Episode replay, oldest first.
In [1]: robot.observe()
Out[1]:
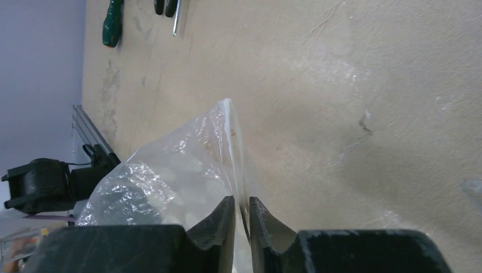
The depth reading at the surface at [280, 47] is twenty-one centimetres.
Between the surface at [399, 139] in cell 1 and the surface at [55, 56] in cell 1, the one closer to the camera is the surface at [399, 139] in cell 1.
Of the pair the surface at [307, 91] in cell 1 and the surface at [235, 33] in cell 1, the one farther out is the surface at [235, 33] in cell 1.
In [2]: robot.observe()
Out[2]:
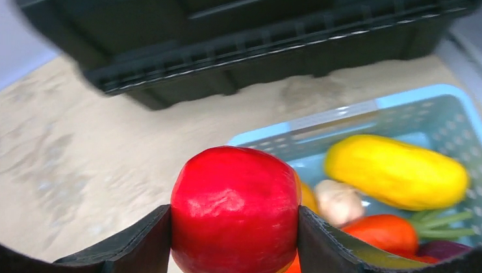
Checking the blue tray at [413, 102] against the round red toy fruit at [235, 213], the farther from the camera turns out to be the blue tray.
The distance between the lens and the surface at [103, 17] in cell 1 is fifty centimetres.
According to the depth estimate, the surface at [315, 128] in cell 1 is twenty centimetres from the camera.
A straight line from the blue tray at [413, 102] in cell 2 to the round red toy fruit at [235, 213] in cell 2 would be twenty-one centimetres long.
